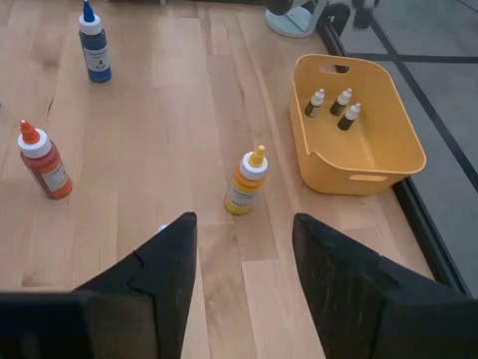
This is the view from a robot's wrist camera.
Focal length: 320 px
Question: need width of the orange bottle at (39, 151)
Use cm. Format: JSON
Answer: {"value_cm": 3.3}

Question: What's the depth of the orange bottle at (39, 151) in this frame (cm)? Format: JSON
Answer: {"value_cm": 31.4}

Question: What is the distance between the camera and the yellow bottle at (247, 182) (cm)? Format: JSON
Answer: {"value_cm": 34.5}

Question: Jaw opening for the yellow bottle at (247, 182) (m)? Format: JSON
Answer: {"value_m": 0.030}

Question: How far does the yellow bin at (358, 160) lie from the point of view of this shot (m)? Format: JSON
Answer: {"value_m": 0.478}

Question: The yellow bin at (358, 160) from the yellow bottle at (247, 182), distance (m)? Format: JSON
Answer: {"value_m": 0.224}

